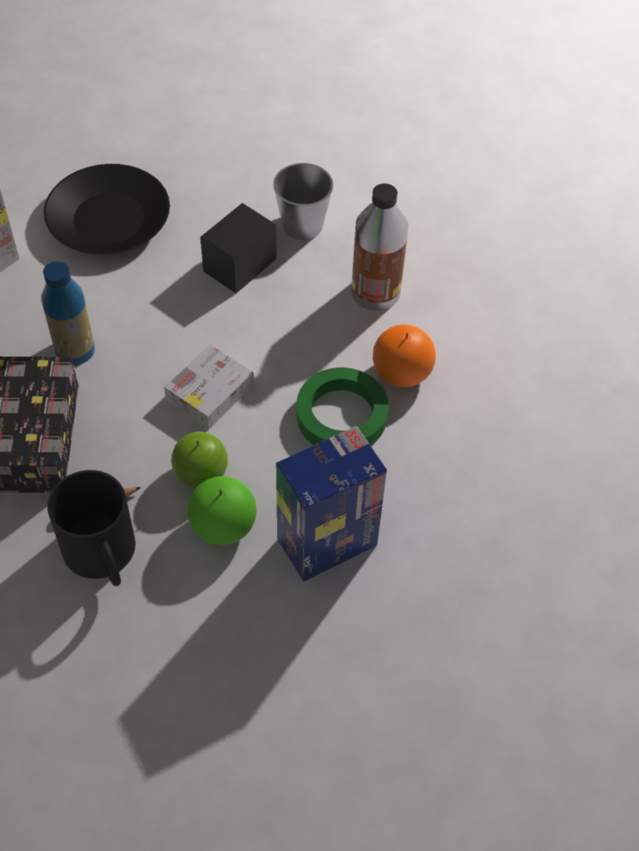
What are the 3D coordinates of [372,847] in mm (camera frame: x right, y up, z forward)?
(52, -414, 1177)

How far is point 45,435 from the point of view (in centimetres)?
136.7

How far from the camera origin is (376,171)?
170.1cm

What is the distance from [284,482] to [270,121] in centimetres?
72.7

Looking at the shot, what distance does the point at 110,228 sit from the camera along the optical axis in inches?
63.92

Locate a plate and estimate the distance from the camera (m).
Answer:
[106,209], 1.644 m

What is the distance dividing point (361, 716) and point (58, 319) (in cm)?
58.3

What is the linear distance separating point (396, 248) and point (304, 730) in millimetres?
589

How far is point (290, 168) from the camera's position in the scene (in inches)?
62.86

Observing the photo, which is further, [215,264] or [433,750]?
[215,264]

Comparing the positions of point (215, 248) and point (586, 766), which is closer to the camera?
point (586, 766)

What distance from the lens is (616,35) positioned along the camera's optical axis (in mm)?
1882

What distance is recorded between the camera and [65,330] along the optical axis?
56.71 inches

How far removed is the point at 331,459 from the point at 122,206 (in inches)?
23.75

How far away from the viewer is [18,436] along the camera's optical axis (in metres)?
1.365

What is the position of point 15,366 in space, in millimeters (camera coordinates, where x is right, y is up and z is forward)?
(-360, 69, 1420)

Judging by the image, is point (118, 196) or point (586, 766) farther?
point (118, 196)

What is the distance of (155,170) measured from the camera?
1.693m
